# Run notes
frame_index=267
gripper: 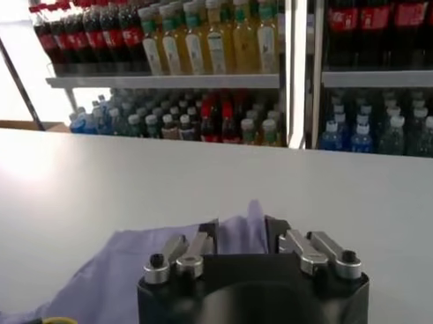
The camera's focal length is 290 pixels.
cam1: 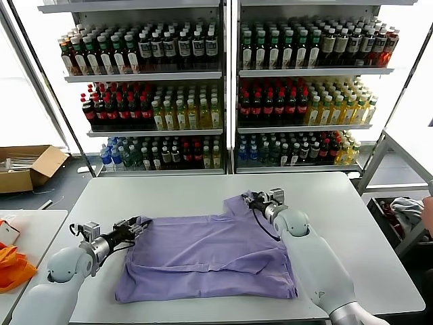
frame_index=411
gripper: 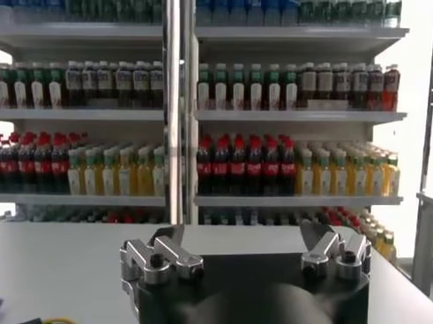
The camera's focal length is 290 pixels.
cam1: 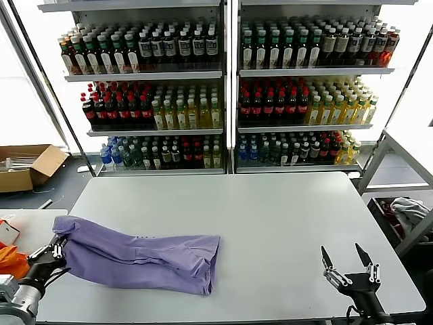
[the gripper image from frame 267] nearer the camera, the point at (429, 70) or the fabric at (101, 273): the fabric at (101, 273)
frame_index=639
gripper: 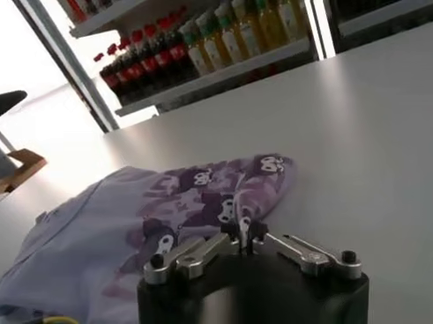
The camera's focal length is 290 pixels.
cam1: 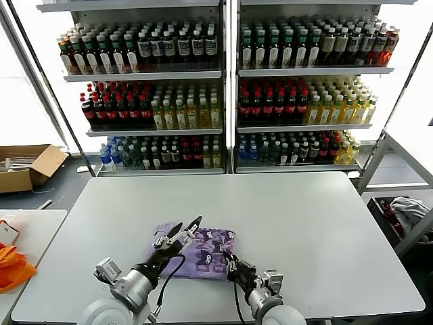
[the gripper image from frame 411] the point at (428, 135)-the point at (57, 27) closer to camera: the point at (428, 135)
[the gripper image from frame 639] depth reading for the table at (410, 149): 24 cm
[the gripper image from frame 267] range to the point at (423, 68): 66 cm
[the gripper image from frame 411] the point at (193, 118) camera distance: 122 cm
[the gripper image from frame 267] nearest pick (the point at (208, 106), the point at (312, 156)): the point at (312, 156)
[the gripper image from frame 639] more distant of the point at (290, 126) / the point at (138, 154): the point at (138, 154)
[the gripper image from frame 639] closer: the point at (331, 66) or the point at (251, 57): the point at (331, 66)
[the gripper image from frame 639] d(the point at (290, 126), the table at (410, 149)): 15 cm
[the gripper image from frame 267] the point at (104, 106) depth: 127 cm
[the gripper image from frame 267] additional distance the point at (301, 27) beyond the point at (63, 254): 38 cm
